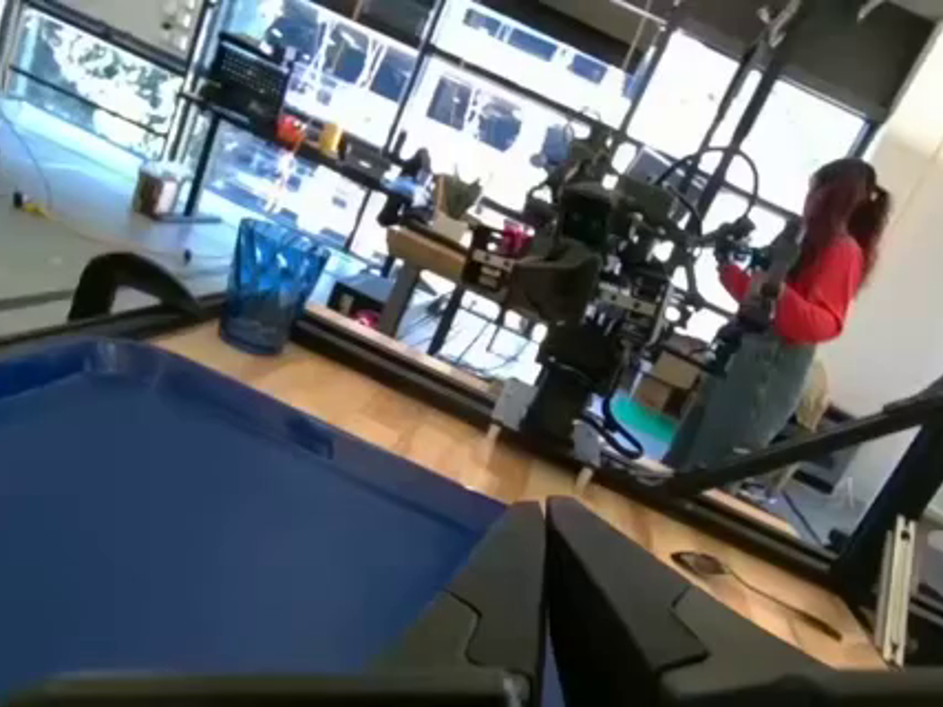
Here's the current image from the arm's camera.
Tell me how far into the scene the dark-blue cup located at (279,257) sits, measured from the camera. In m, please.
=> 0.675 m.
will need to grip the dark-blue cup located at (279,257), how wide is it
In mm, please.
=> 74 mm.
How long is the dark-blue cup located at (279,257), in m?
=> 0.124 m.
